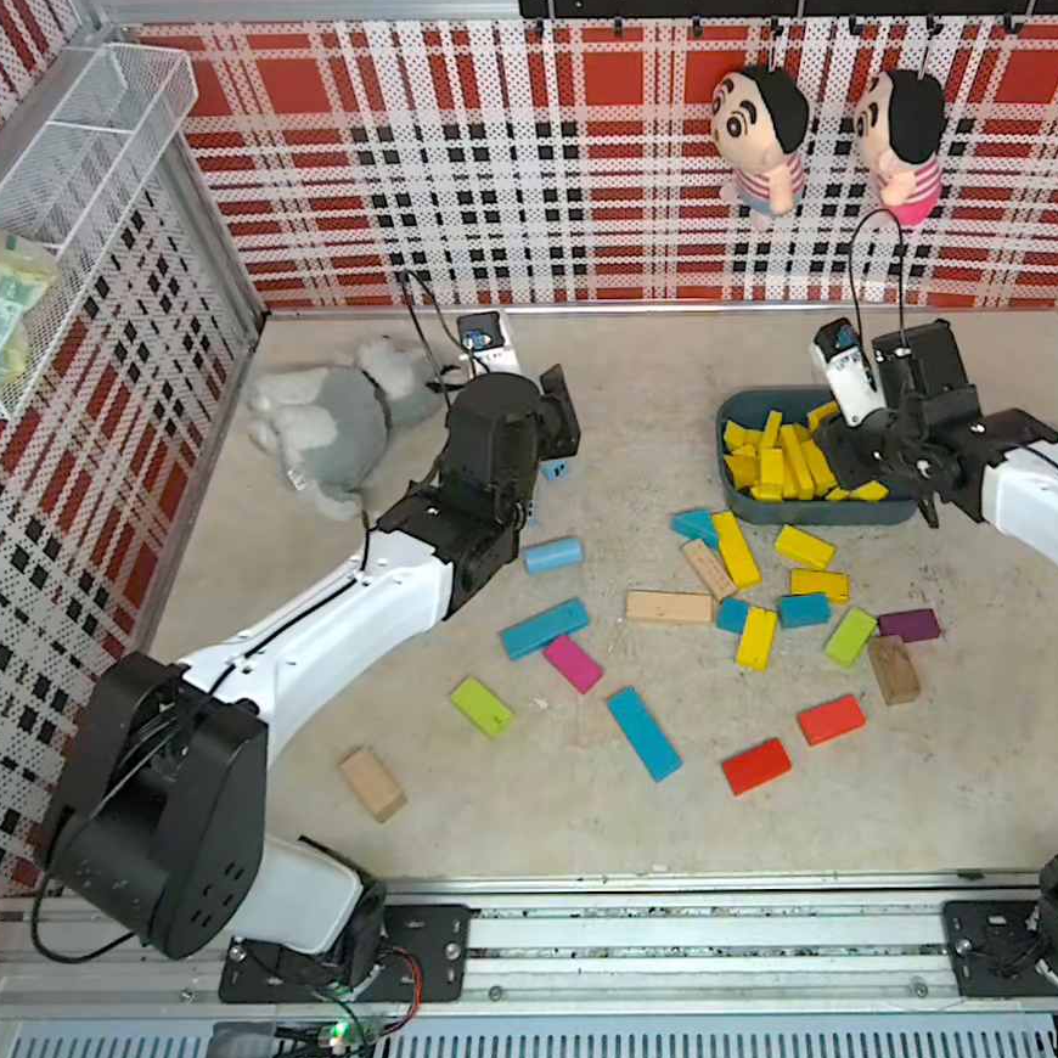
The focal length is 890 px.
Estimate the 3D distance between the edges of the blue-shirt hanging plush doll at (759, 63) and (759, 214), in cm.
16.3
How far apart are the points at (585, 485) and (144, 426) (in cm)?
51.3
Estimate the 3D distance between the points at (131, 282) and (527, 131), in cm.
48.0
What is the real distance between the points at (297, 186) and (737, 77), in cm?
56.5
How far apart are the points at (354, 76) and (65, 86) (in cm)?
28.2
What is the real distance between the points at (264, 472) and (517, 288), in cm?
42.3
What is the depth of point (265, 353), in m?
1.201
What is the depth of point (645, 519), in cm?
102.9
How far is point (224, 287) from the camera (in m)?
1.191
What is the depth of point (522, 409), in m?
0.645
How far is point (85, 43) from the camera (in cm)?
90.1
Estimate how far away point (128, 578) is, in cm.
99.1
